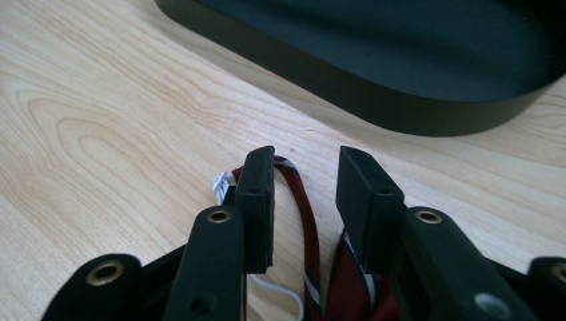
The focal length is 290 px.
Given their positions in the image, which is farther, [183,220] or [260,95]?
[260,95]

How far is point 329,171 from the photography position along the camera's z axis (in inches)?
5.80

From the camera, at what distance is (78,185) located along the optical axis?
152 millimetres

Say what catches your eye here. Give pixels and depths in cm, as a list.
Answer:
- dark red striped strap (307, 221): 13.5 cm

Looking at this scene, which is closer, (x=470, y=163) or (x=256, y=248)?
(x=256, y=248)

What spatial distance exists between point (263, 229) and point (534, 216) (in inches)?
5.19

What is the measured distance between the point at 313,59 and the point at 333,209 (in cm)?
7.5

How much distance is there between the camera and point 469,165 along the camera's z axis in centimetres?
14.4

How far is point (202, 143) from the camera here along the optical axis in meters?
0.159

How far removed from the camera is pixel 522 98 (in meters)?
0.127

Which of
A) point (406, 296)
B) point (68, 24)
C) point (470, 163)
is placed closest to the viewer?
point (406, 296)

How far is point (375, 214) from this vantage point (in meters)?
0.075

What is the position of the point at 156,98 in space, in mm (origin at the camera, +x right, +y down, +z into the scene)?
(-76, -38, 176)

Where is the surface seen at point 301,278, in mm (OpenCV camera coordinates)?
(8, 51, 125)

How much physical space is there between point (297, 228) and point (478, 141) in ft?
0.343

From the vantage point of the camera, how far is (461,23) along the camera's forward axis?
185 millimetres

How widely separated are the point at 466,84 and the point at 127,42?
21.9 centimetres

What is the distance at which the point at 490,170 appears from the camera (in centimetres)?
14.2
